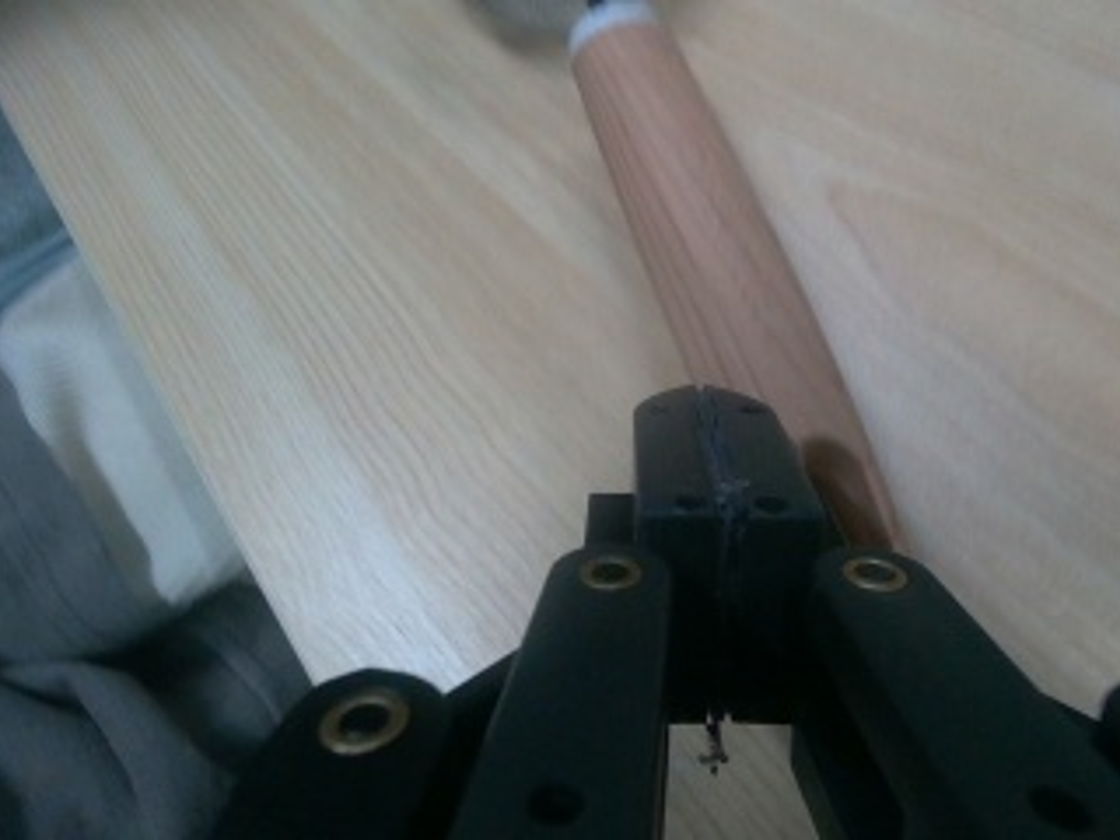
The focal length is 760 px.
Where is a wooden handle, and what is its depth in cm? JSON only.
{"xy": [722, 264], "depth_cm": 11.8}
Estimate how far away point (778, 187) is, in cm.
14.8
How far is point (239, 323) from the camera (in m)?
0.155
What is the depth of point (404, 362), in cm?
14.4
